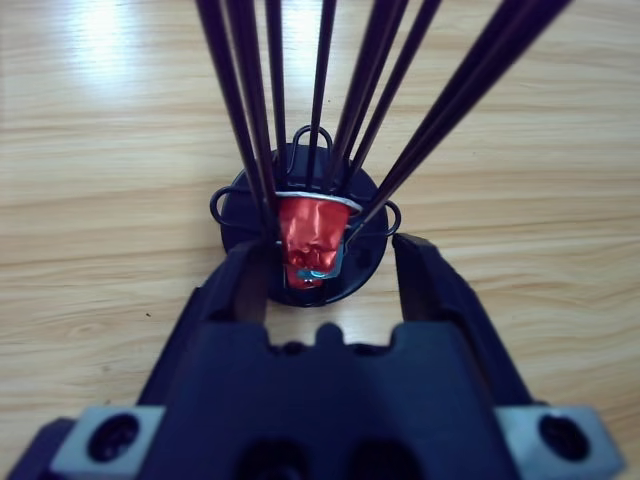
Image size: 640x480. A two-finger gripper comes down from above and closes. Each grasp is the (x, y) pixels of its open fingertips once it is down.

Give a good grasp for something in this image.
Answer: [[343, 109], [405, 139]]

